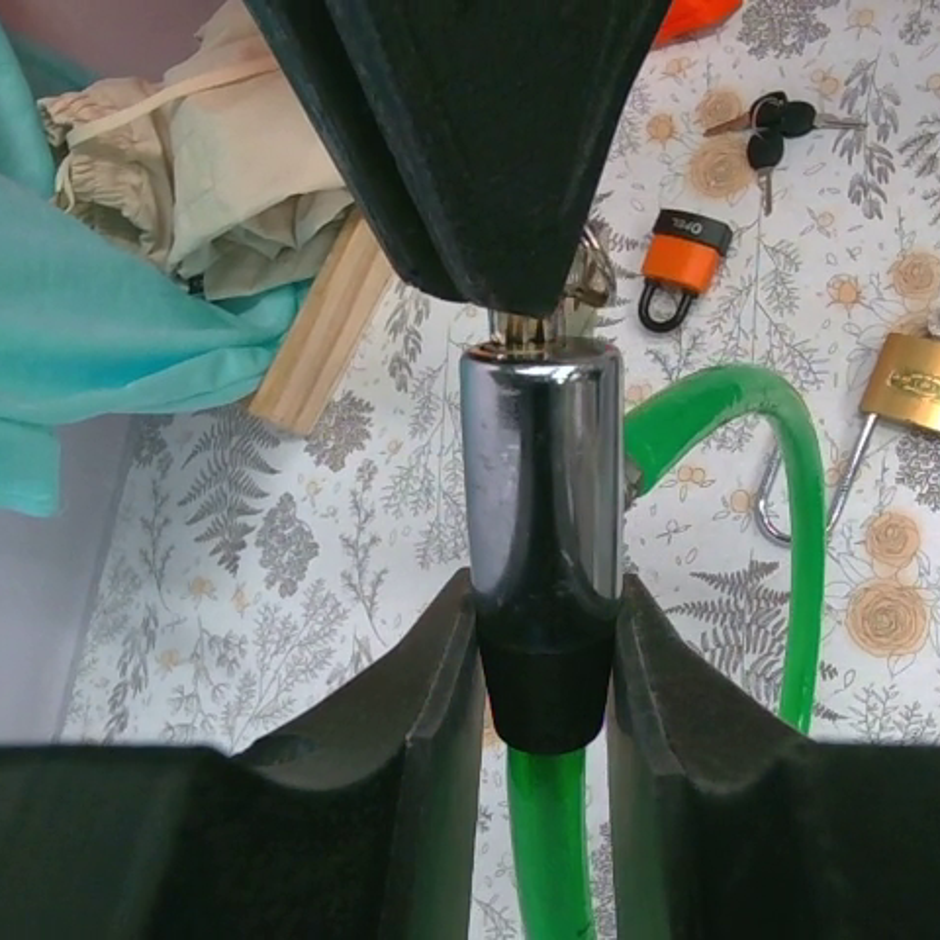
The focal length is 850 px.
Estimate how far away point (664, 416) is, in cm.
15.2
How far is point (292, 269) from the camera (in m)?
0.62
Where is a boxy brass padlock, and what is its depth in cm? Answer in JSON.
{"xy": [929, 380], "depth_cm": 43.2}
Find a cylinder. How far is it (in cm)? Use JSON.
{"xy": [537, 392], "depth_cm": 10.3}
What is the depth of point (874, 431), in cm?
45.4
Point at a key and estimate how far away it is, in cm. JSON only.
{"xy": [762, 141], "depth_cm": 51.5}
